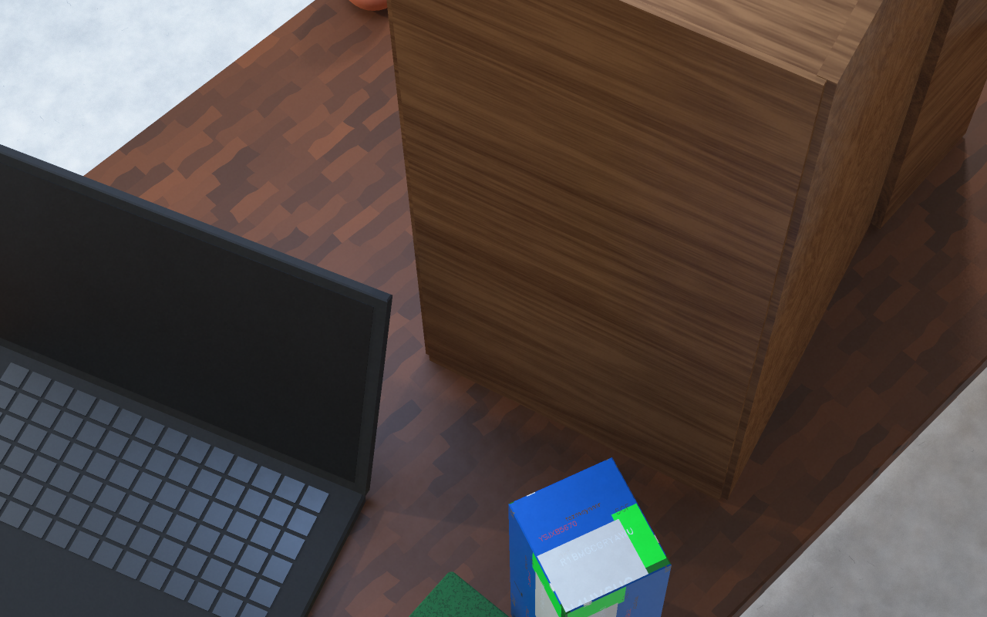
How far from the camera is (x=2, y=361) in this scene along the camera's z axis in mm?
1318

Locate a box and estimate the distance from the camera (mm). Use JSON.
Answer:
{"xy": [585, 551], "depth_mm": 1036}

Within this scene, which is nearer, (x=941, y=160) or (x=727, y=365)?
(x=727, y=365)

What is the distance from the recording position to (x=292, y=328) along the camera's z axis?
1.185 m

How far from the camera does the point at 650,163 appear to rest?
3.116 feet

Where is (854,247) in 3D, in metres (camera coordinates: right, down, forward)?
(0.271, -0.046, 1.334)

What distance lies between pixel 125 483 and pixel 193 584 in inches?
3.66

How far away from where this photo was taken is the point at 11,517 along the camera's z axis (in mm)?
1259

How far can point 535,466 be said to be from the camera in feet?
4.213

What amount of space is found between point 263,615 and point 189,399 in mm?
166

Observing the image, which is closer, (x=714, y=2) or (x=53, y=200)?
(x=714, y=2)

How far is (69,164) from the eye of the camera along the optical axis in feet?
7.715

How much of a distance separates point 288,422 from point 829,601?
998 mm

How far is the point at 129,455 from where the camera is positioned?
1.280m

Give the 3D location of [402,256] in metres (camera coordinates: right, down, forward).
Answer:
(-0.070, -0.040, 1.369)

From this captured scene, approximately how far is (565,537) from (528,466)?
0.807 feet

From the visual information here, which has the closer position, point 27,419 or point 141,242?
point 141,242

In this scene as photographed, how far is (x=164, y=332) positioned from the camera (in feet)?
4.067
